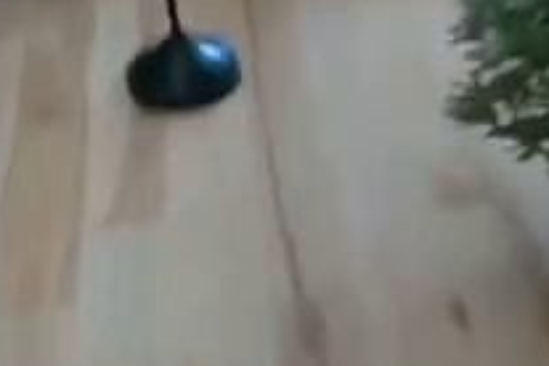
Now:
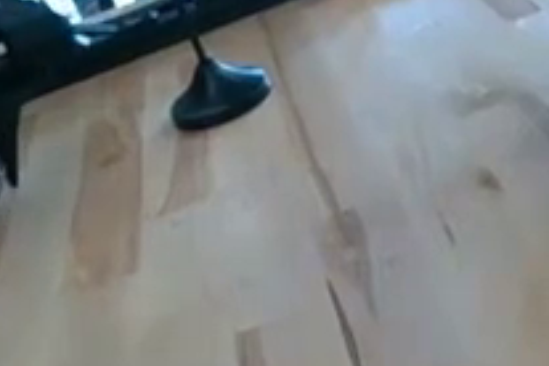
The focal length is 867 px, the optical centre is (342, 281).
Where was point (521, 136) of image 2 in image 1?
[499, 259]
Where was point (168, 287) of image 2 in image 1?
[108, 341]
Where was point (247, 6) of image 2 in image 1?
out of view
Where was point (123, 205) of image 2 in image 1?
[61, 194]
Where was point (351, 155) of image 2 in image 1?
[322, 217]
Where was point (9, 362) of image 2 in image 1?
out of view
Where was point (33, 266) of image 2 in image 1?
out of view
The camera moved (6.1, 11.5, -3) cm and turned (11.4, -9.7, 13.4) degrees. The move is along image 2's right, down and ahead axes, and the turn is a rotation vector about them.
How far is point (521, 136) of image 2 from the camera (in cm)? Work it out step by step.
Match in image 1: (499, 259)
Lens distortion: small
Without the rotation = (499, 259) rotated by (-11.4, 9.7, -13.4) degrees = (669, 379)
Parallax in y = 379 - 136 = 243 px
Pixels from centre = 379 - 281 = 98 px
Depth = (focal length · move down - pixels from centre · move ahead) / parallax = (867 · 11.5 - 98 · (-3)) / 243 = (9970.5 - (-294)) / 243 = 10264.5 / 243 = 42.2 cm
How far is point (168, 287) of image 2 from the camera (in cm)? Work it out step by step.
Match in image 1: (108, 341)
Lens distortion: small
Without the rotation = (108, 341) rotated by (-11.4, 9.7, -13.4) degrees = (294, 550)
Parallax in y = 550 - 287 = 263 px
Pixels from centre = 550 - 281 = 269 px
Depth = (focal length · move down - pixels from centre · move ahead) / parallax = (867 · 11.5 - 269 · (-3)) / 263 = (9970.5 - (-807)) / 263 = 10777.5 / 263 = 41.0 cm
